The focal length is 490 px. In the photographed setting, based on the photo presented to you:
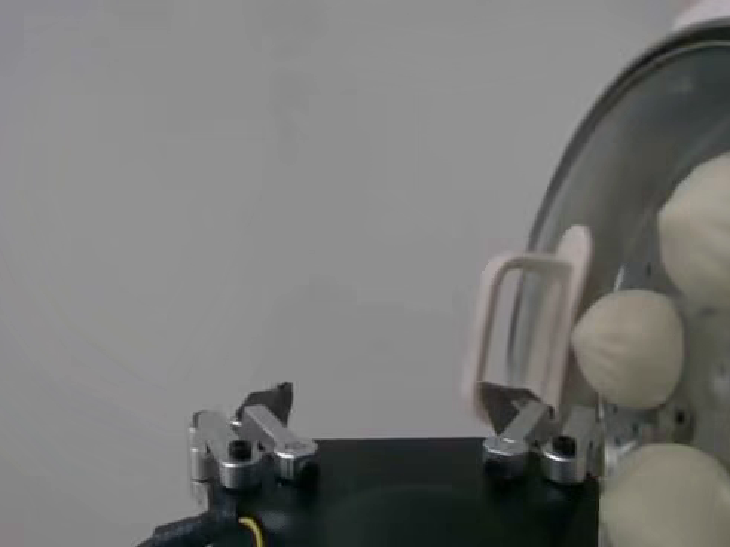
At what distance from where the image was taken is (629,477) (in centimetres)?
25.0

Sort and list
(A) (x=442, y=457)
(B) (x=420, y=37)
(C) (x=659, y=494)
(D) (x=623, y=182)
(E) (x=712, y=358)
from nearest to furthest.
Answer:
(A) (x=442, y=457), (C) (x=659, y=494), (E) (x=712, y=358), (D) (x=623, y=182), (B) (x=420, y=37)

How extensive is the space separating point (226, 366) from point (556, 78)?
1.591 ft

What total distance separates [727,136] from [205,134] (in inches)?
18.51

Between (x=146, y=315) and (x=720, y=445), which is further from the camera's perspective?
(x=146, y=315)

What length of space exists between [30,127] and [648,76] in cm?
59.6

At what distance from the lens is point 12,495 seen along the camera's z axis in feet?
1.823

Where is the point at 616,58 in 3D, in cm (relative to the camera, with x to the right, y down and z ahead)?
(27.4, -23.4, 53.3)

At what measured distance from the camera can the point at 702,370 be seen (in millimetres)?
266

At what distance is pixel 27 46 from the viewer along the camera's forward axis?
53.2 cm

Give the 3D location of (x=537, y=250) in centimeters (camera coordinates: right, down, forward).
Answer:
(12.7, -1.7, 36.1)

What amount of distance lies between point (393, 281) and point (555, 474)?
0.397 meters

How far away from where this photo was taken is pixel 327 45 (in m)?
0.535

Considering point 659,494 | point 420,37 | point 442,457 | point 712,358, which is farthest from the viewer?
point 420,37

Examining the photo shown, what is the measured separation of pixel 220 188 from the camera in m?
0.540

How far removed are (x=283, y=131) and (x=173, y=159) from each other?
0.126m

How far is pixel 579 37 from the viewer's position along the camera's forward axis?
0.533 meters

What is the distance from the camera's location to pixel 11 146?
53.8 centimetres

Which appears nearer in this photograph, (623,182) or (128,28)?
(623,182)

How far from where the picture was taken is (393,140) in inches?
21.15

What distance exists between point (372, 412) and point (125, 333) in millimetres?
293

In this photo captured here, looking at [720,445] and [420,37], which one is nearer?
[720,445]

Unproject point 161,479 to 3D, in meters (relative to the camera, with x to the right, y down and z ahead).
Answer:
(-0.235, 0.237, 0.556)
